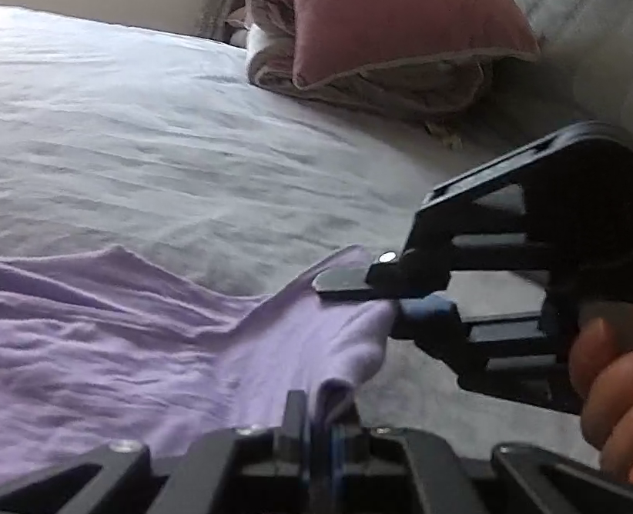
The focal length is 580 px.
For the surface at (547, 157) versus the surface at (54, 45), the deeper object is the surface at (54, 45).
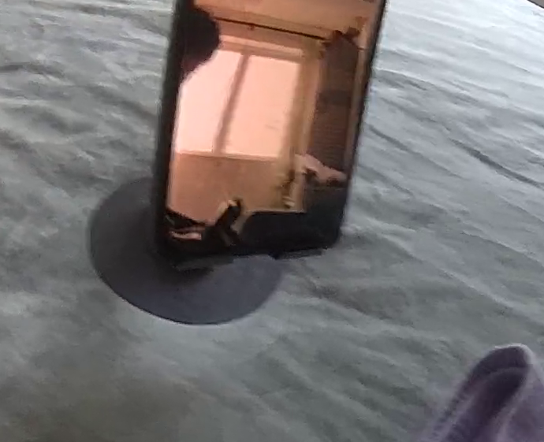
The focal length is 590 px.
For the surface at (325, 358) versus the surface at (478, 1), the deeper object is the surface at (478, 1).
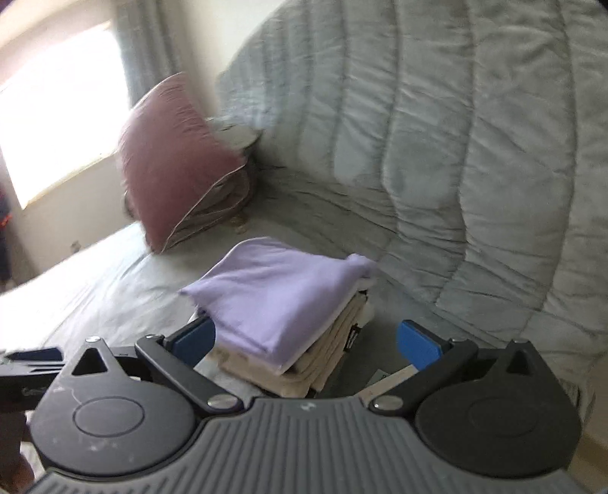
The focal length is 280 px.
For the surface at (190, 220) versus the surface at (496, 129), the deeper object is the surface at (190, 220).
